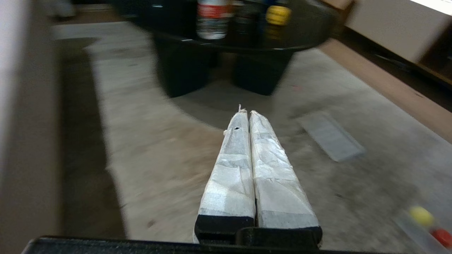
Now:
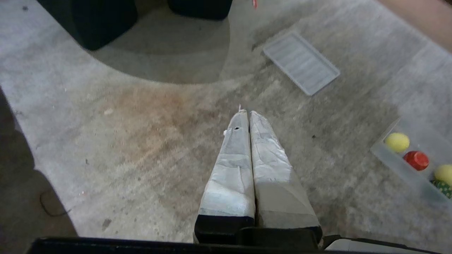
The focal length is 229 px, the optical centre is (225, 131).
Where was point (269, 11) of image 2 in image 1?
[306, 96]
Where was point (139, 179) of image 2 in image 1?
[185, 194]
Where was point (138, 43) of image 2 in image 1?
[204, 99]
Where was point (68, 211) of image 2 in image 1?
[123, 205]
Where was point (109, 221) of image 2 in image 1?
[153, 222]
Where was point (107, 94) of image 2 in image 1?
[174, 127]
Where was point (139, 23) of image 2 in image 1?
[207, 87]
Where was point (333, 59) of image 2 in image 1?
[358, 139]
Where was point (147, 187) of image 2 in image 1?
[190, 202]
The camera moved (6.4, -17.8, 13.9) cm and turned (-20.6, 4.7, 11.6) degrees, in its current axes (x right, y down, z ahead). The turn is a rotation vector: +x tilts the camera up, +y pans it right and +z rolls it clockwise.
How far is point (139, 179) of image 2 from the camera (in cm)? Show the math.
In image 1: (185, 194)
Lens distortion: small
With the camera's turn undone = (185, 194) rotated by (20.6, -4.7, -11.6) degrees = (172, 119)
Disparity in y = 119 - 179 = -60 px
Pixels from centre = 119 - 131 = -12 px
Depth = (focal length * move down - pixels from centre * move ahead) / disparity = (229 * (-17.8) - (-12) * 13.9) / (-60) = (-4076.2 - (-166.8)) / (-60) = -3909.4 / (-60) = 65.2 cm
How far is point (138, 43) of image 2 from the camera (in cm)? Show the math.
In image 1: (204, 99)
Lens distortion: small
With the camera's turn undone = (204, 99) rotated by (20.6, -4.7, -11.6) degrees = (165, 14)
Disparity in y = 14 - 43 = -29 px
Pixels from centre = 14 - 131 = -117 px
Depth = (focal length * move down - pixels from centre * move ahead) / disparity = (229 * (-17.8) - (-117) * 13.9) / (-29) = (-4076.2 - (-1626.3)) / (-29) = -2449.9 / (-29) = 84.5 cm
